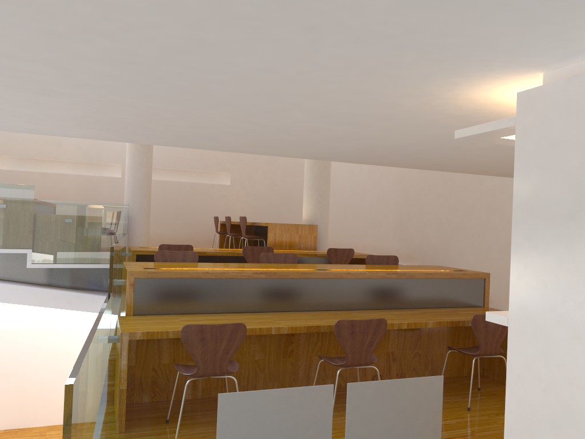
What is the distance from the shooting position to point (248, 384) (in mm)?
3812

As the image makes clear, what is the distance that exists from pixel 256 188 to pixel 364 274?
6992 millimetres

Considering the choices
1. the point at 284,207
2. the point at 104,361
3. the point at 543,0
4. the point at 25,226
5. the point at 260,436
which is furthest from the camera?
the point at 284,207

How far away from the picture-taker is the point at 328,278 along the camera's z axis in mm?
4095

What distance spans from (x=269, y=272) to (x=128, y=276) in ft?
3.40

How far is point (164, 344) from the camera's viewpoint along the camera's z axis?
11.8 ft

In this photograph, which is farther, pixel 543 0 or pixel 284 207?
pixel 284 207

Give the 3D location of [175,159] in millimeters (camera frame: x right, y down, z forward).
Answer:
(-2397, -1230, 10343)

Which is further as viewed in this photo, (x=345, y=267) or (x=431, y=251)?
(x=431, y=251)

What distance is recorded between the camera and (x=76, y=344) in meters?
9.71

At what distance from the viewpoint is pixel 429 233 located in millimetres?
7871

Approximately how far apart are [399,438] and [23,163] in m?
9.49

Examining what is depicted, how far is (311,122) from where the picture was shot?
1.28 metres

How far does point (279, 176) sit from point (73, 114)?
9.87 metres

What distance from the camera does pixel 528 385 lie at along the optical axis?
782 millimetres

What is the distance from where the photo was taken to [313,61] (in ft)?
2.63

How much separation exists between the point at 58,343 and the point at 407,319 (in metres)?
7.99

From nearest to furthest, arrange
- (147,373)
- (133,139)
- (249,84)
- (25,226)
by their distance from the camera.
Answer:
1. (249,84)
2. (133,139)
3. (147,373)
4. (25,226)

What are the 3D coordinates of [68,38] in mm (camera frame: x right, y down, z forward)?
(-329, -265, 743)

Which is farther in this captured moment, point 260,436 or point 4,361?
point 4,361

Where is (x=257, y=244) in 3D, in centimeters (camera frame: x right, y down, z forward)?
(-71, 51, 1020)

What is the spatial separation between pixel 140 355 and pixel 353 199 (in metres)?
7.26

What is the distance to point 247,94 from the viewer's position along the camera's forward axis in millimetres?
1022
